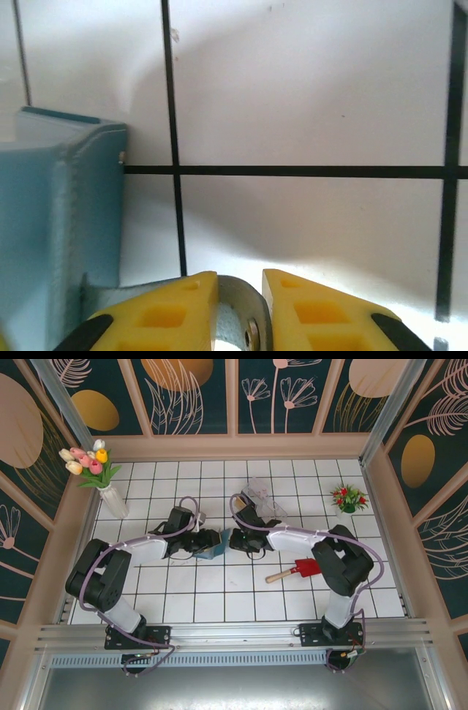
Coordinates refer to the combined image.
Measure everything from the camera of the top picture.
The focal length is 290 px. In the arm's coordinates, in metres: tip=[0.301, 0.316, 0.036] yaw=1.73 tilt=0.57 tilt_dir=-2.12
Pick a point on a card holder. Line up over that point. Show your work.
Card holder: at (59, 220)
Spot straight below the gripper: (266, 259)
Error right in the image ≈ -0.065 m
Error up in the image ≈ 0.019 m
Image right, in the arm's axes = (cos(yaw), sin(yaw)) = (cos(1.73), sin(1.73)) = (-0.159, 0.987)
Image up, in the arm's axes = (-sin(yaw), cos(yaw)) = (-0.987, -0.159)
Move = error right × image right + error up × image up = -0.065 × (-0.159, 0.987) + 0.019 × (-0.987, -0.159) = (-0.008, -0.067) m
New position = tip + move = (0.301, 0.316) + (-0.008, -0.067) = (0.293, 0.249) m
Length of the move = √((-0.008)² + (-0.067)²) = 0.067 m
Lined up to begin with (within 0.02 m)? 0.067 ≥ 0.02, so no
